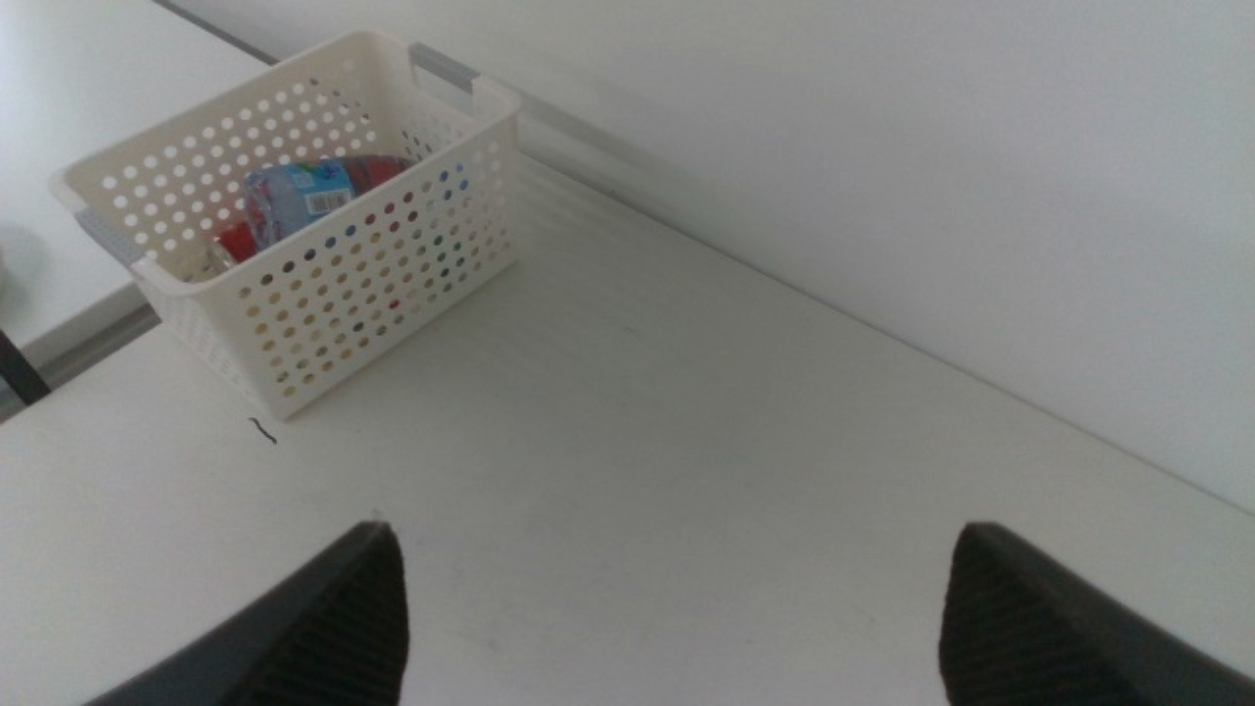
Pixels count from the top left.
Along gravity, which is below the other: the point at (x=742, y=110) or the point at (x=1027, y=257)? The point at (x=1027, y=257)
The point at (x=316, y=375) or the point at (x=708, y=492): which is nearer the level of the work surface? The point at (x=708, y=492)
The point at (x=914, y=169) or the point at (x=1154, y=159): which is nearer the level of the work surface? The point at (x=914, y=169)
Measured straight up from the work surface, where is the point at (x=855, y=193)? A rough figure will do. 4 in
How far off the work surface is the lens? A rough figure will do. 19 in
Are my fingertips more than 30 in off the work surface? No
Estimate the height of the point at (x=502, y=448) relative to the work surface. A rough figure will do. 0 in
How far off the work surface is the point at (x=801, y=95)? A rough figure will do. 6 in
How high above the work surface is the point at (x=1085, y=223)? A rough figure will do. 6 in
